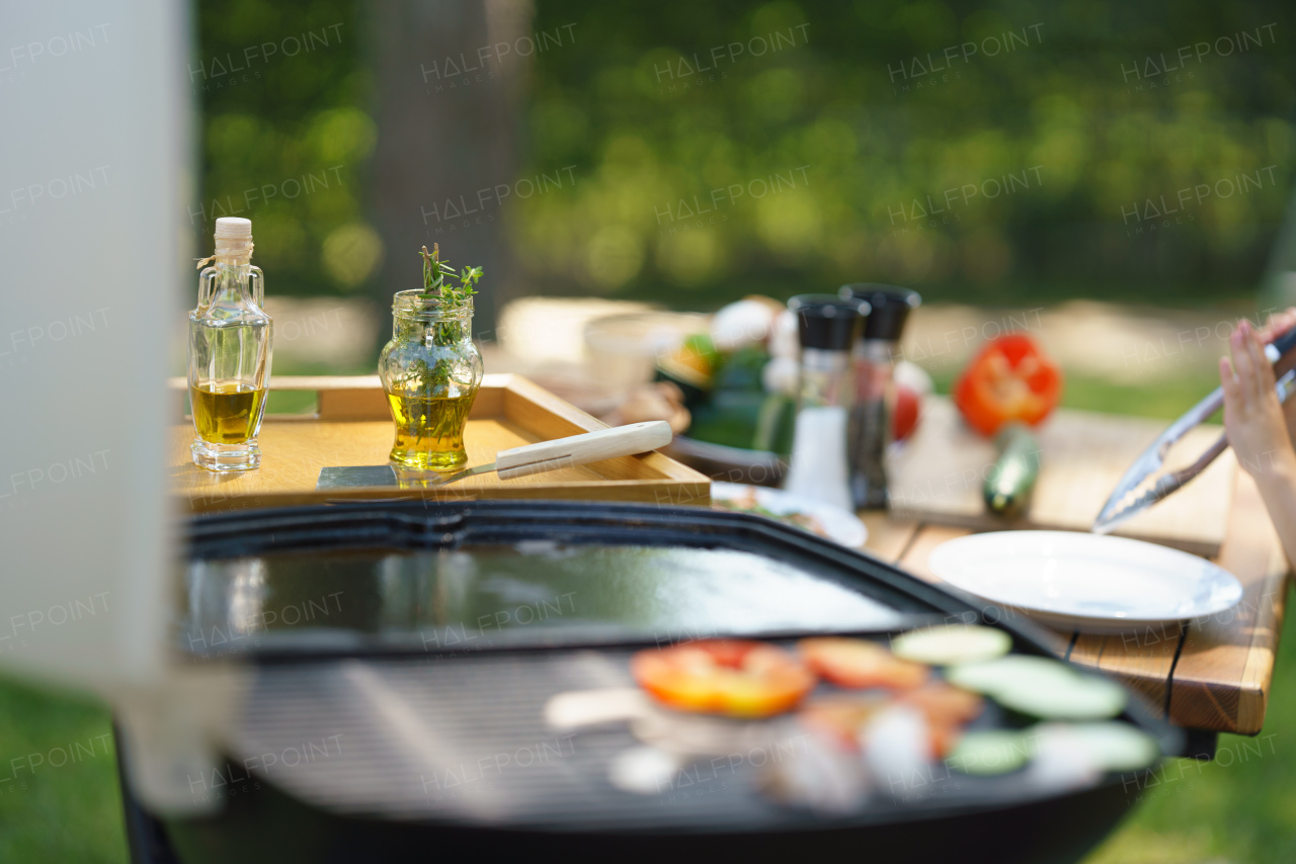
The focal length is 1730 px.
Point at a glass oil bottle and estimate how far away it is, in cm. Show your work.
Position in the image: (228, 352)
Edges: (226, 469), (234, 218)
Apparent span = √((234 - 226)² + (469 - 218)²) = 251 px
Real span ≈ 17.9 cm
Distance = focal length · real span / apparent span = 1730 · 17.9 / 251 = 123.4 cm
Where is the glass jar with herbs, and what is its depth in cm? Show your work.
Position in the image: (433, 366)
Edges: (425, 467), (438, 248)
Apparent span = √((438 - 425)² + (467 - 248)²) = 219 px
Real span ≈ 16.0 cm
Distance = focal length · real span / apparent span = 1730 · 16.0 / 219 = 126.4 cm
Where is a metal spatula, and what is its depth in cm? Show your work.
Position in the image: (514, 458)
Edges: (315, 488), (670, 435)
Apparent span = √((670 - 315)² + (488 - 435)²) = 359 px
Real span ≈ 25.7 cm
Distance = focal length · real span / apparent span = 1730 · 25.7 / 359 = 123.8 cm
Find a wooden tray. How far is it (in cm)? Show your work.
Position in the image: (374, 437)
Edges: (171, 448), (708, 480)
Apparent span = √((708 - 171)² + (480 - 448)²) = 538 px
Real span ≈ 40.8 cm
Distance = focal length · real span / apparent span = 1730 · 40.8 / 538 = 131.2 cm
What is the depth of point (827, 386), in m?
1.555
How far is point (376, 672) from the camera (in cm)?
92.2
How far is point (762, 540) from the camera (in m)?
1.110
